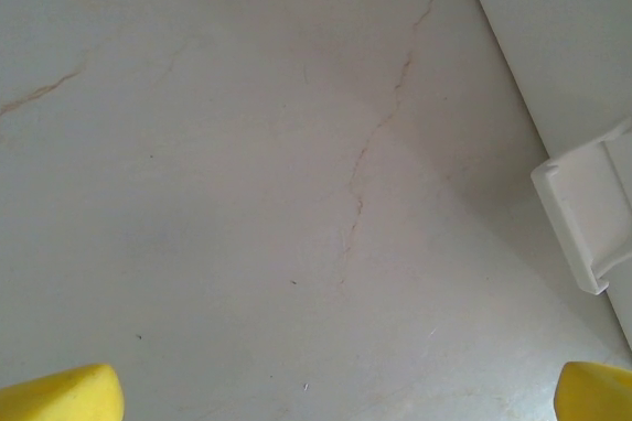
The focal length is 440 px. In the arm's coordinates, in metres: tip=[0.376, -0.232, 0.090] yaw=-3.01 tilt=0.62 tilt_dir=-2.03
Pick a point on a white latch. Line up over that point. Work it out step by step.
White latch: pixel (608, 197)
Where the gripper would land: (267, 331)
Gap right in the image ≈ 0.116 m
Gap up in the image ≈ 0.047 m
Image right, in the arm's axes = (cos(yaw), sin(yaw)) = (cos(-3.01), sin(-3.01)) = (-0.991, -0.131)
Image up, in the arm's axes = (-sin(yaw), cos(yaw)) = (0.131, -0.991)
Move = gap right * image right + gap up * image up = 0.116 * (-0.991, -0.131) + 0.047 * (0.131, -0.991) = (-0.109, -0.062) m
Goal = tip + move = (0.376, -0.232) + (-0.109, -0.062) = (0.267, -0.294) m
Length of the move = sqrt((-0.109)^2 + (-0.062)^2) = 0.125 m
Lined up before moving (within 0.02 m)? 0.125 >= 0.02, so no
